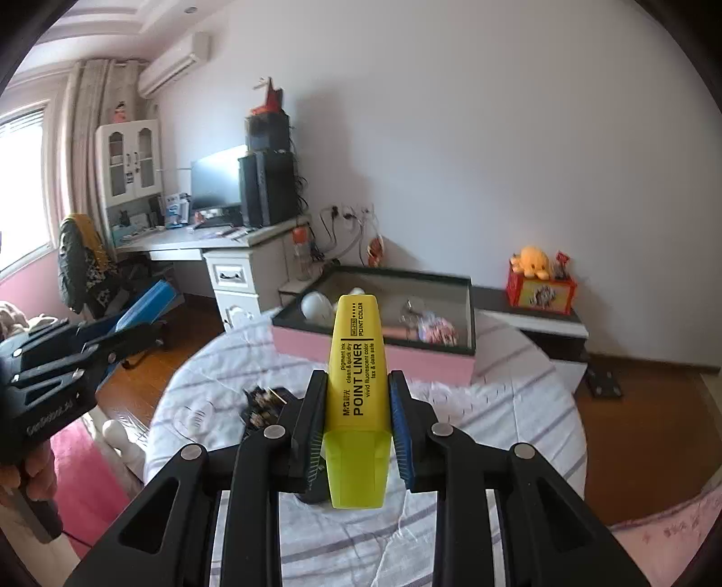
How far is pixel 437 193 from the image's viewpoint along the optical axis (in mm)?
1213

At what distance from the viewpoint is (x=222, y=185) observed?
1.391m

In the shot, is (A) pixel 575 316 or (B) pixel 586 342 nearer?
(A) pixel 575 316

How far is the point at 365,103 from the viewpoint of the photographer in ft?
3.638

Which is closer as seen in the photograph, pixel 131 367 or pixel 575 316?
pixel 575 316

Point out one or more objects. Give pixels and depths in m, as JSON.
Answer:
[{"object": "pink box", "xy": [432, 364], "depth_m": 0.320}, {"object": "yellow marker", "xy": [357, 398], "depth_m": 0.099}, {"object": "desk", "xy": [518, 406], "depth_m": 0.274}]

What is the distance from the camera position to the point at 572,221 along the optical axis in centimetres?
101.4

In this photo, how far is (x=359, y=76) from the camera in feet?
3.420

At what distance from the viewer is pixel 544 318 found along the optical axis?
1016mm

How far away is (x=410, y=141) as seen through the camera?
44.74 inches

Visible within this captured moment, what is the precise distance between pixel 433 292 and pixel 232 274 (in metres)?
0.947

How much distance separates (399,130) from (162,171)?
1.944 metres

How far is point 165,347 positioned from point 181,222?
0.931m

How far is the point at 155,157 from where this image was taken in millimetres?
1600

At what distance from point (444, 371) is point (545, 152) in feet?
4.215

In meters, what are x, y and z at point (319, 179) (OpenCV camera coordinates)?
(-0.193, -0.692, 1.370)

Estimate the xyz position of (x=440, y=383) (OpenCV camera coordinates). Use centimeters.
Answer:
(10.6, 9.2, 32.8)

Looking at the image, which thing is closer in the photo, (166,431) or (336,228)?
(166,431)
